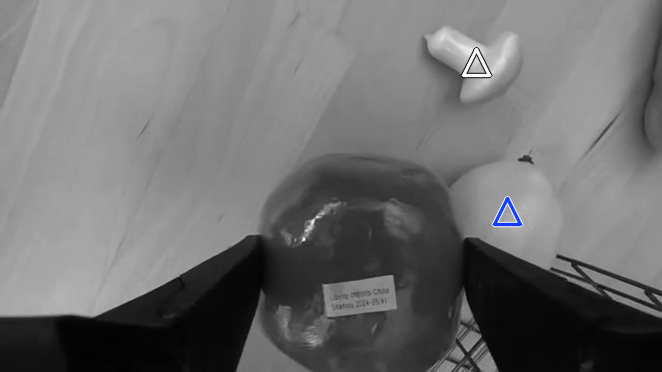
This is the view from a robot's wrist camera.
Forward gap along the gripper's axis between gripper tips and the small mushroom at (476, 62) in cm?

4.5 cm

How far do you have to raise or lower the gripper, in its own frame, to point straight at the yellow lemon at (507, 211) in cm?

Up by 0.1 cm

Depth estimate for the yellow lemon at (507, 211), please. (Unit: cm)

13.4 cm

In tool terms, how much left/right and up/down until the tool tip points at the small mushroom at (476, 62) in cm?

Right by 4.6 cm and up by 5.8 cm

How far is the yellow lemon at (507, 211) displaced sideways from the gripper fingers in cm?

Right by 6.0 cm

